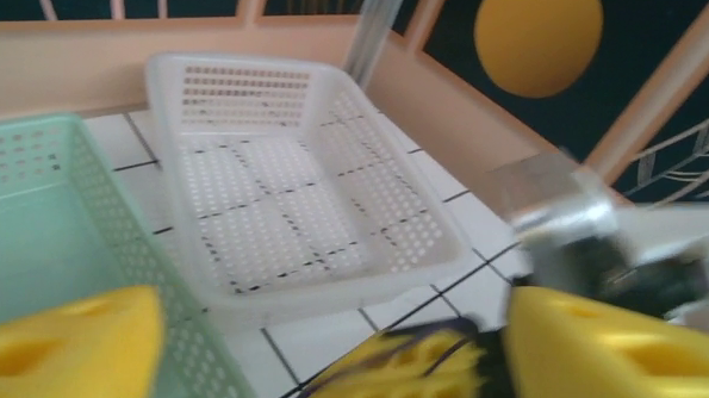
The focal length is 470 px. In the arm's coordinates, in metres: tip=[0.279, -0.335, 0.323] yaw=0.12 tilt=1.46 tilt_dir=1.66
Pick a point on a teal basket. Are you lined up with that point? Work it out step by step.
Teal basket: at (48, 232)
Where the gripper would land if lowered straight down: below the image
Gap right in the image ≈ -0.178 m
Gap up in the image ≈ 0.251 m
Image right, in the arm's axes = (cos(yaw), sin(yaw)) = (cos(0.12), sin(0.12)) = (0.993, 0.120)
Image up, in the arm's axes = (-sin(yaw), cos(yaw)) = (-0.120, 0.993)
Move = gap right × image right + gap up × image up = -0.178 × (0.993, 0.120) + 0.251 × (-0.120, 0.993) = (-0.207, 0.228) m
New position = tip + move = (0.279, -0.335) + (-0.207, 0.228) = (0.072, -0.107) m
Distance to move = √((-0.207)² + 0.228²) = 0.308 m
Lined up (within 0.02 m)? 0.308 ≥ 0.02, so no
